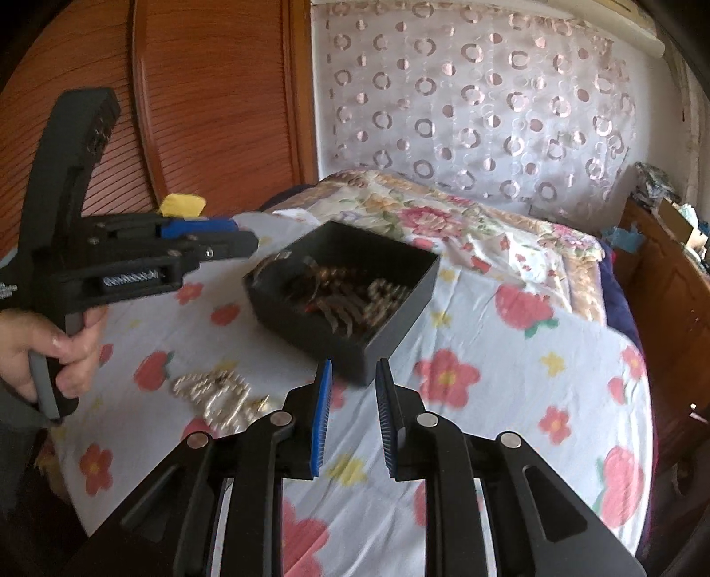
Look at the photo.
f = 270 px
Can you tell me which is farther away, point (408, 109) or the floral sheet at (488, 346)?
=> point (408, 109)
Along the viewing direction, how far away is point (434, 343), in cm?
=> ~23.4cm
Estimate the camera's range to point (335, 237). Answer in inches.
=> ~11.5in
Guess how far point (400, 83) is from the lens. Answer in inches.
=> ~57.1in
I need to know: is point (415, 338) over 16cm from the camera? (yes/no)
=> yes
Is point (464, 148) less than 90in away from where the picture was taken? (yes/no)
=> yes
